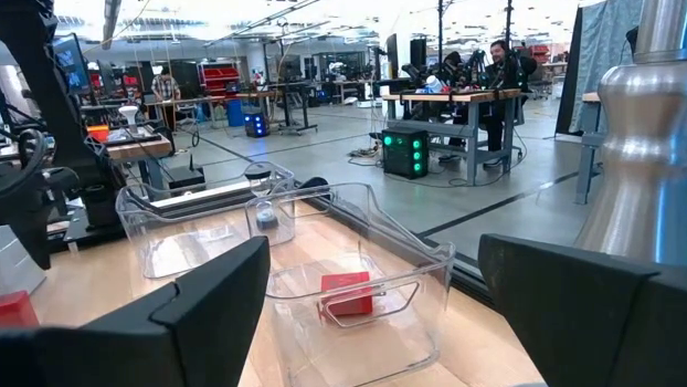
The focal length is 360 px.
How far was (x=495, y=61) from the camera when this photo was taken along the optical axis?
345.0 centimetres

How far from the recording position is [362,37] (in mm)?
5250

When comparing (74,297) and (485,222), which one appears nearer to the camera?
(74,297)

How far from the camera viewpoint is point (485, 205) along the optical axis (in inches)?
111.90

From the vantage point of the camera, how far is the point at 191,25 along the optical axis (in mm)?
4703

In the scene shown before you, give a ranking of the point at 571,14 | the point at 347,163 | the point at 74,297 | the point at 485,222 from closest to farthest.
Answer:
the point at 74,297
the point at 485,222
the point at 347,163
the point at 571,14

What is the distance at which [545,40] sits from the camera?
4.774 metres

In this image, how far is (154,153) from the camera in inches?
67.72

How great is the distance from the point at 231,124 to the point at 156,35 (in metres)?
1.484

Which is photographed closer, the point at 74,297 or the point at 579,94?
the point at 74,297

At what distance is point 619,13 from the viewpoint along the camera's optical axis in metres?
4.065

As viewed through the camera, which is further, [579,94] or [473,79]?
[579,94]

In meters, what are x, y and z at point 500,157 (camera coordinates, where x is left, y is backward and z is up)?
(-1.554, -3.527, 0.354)

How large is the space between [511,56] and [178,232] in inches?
140.61

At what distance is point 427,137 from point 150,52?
3729mm

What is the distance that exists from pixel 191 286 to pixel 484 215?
2837 mm

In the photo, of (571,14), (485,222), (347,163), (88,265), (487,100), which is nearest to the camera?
(88,265)

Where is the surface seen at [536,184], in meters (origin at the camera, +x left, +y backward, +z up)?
(-1.747, -3.229, 0.085)

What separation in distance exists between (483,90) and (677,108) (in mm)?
3472

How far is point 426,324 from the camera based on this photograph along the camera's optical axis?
1.164 feet

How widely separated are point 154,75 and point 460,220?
405.5 cm

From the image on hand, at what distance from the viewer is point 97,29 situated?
4257 millimetres

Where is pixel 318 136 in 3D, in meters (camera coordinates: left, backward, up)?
(0.348, -5.085, 0.802)
